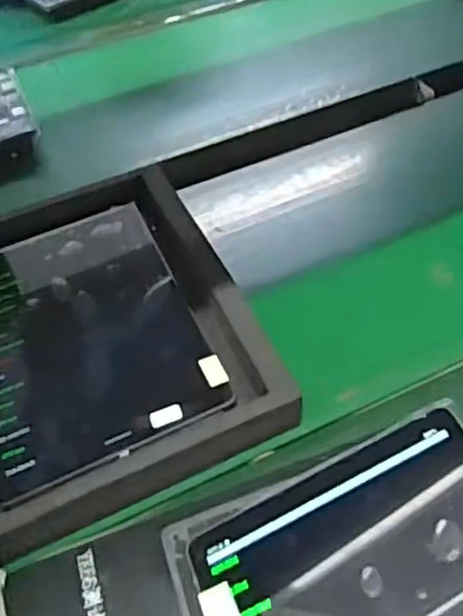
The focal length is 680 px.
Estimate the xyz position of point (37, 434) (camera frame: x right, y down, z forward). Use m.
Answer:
(-0.131, 0.083, 0.479)

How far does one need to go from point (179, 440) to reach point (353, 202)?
288 millimetres

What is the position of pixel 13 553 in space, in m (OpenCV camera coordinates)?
(-0.127, 0.141, 0.423)

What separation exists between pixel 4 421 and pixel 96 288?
130 mm

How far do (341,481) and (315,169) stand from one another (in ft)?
1.186

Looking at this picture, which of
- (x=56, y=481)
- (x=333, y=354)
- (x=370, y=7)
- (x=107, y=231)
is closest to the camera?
(x=56, y=481)

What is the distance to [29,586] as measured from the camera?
40.6cm

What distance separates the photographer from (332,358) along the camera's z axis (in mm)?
503

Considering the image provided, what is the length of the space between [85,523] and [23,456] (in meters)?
0.069

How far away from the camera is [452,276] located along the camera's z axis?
1.794 ft

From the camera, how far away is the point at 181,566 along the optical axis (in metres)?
0.388

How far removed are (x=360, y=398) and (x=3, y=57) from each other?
730 millimetres

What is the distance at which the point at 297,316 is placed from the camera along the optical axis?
53.6cm

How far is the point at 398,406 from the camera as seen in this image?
46.5 cm

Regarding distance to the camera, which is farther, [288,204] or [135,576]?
[288,204]

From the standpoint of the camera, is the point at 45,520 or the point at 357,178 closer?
the point at 45,520

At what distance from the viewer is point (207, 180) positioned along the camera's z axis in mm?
696

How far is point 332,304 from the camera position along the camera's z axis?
21.26 inches

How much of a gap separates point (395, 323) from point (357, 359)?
4.4cm

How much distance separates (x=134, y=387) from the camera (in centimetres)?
49.6

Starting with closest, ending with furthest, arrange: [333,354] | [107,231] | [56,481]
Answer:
[56,481]
[333,354]
[107,231]

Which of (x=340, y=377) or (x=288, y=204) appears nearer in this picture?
(x=340, y=377)

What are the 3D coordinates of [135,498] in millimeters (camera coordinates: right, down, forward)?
(-58, 115, 440)
